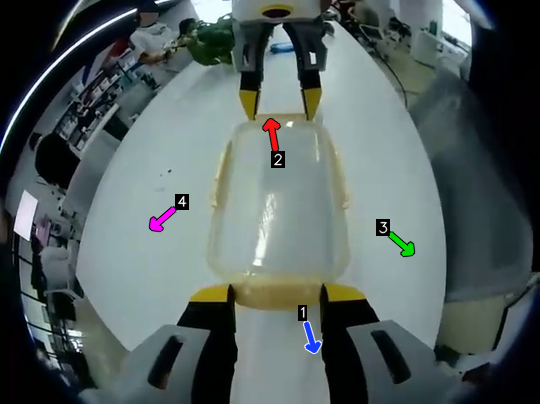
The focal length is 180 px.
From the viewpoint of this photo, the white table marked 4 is 32.9 cm away.
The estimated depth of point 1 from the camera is 18.0 cm.
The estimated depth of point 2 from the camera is 21.1 cm.
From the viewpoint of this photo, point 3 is 20.4 cm away.
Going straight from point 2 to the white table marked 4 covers 33.5 cm.
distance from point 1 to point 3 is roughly 20.2 cm
